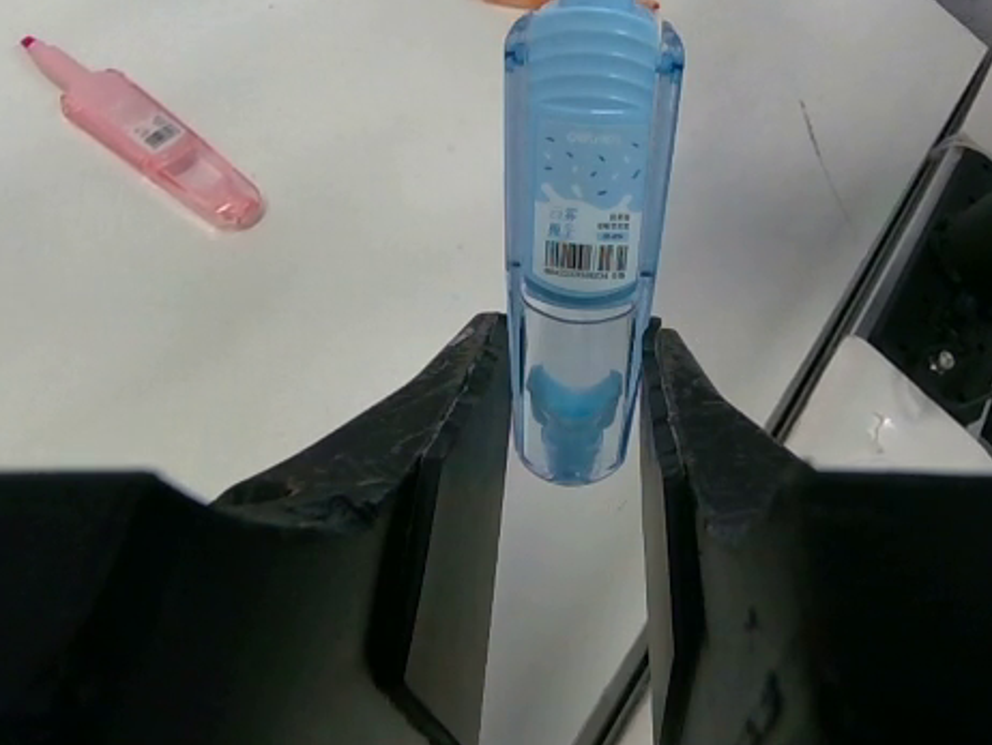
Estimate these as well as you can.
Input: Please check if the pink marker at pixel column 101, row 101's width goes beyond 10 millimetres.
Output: yes
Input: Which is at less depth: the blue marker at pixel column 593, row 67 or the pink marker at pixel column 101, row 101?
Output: The blue marker is nearer the lens.
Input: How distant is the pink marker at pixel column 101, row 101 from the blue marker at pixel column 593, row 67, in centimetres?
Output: Best guess: 28.1 centimetres.
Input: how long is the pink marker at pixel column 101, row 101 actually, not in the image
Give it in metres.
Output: It's about 0.117 metres long.
